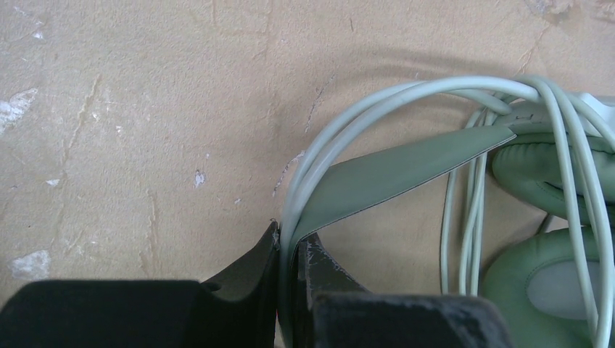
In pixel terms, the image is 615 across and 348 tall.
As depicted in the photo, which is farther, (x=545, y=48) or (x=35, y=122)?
(x=545, y=48)

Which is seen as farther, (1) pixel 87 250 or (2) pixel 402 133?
(2) pixel 402 133

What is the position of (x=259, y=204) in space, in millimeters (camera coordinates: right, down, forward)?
(-29, 15, 171)

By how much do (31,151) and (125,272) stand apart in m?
0.070

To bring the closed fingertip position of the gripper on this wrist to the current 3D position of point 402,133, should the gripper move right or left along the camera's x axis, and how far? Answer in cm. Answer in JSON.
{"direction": "right", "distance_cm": 6.3}

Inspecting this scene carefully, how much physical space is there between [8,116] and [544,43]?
31.0 cm

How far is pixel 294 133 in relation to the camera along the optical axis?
0.172 metres

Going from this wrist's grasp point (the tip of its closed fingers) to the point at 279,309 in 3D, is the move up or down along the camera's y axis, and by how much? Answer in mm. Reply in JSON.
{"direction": "down", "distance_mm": 25}

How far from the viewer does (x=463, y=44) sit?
0.638 ft

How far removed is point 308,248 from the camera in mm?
115

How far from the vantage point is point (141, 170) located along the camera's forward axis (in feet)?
0.500

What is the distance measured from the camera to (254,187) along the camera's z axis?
0.555 ft

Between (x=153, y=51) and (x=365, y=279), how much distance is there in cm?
17.3

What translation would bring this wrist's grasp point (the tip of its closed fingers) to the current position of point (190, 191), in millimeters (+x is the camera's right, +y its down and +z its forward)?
(-55, -17, 12)

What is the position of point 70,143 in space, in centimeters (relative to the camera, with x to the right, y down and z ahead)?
(-11.2, -1.6, 14.3)

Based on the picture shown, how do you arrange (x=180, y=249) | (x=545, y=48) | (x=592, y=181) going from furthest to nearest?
(x=545, y=48)
(x=180, y=249)
(x=592, y=181)

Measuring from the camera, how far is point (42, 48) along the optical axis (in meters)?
0.135

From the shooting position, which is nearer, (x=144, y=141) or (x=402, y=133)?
(x=144, y=141)

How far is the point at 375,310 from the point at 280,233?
10.1 centimetres

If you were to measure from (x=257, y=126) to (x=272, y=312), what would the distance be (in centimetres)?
9.5

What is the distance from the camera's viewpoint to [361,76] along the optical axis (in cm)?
17.8

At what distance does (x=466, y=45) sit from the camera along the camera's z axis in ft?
0.640

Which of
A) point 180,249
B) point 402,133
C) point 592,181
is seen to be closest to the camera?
point 592,181

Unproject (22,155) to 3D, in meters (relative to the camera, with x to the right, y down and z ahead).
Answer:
(-0.130, -0.010, 0.138)

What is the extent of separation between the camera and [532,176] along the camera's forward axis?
0.567 ft

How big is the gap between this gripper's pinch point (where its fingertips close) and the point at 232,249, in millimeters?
44

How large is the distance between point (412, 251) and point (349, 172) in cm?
9.1
